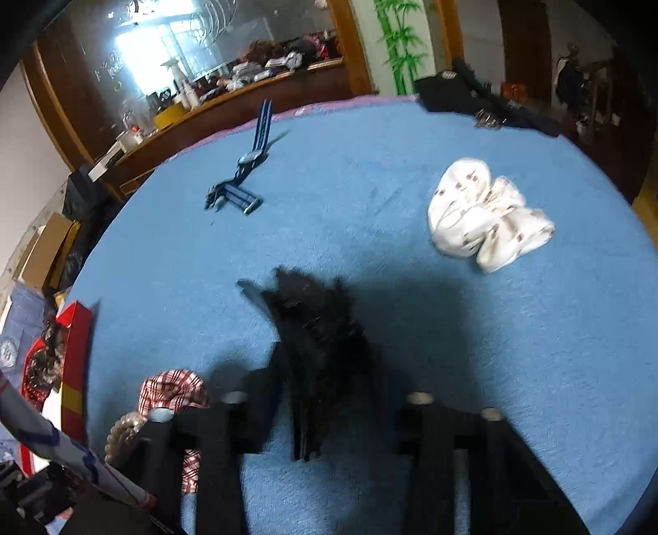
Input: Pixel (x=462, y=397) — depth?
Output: around 102 millimeters
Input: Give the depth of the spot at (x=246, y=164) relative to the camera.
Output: around 298 millimeters
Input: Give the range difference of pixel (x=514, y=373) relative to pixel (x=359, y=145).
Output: around -172 millimeters
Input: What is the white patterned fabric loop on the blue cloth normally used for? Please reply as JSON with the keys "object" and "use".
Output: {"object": "scrunchie", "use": "tying back hair"}
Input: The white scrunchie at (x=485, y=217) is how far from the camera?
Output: around 119 millimeters
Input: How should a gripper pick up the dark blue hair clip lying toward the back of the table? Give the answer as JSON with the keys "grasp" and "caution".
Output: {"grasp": "close the fingers gently across its narrow middle", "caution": "avoid squeezing hard or bending its thin prongs"}
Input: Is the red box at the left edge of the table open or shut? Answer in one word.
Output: Open
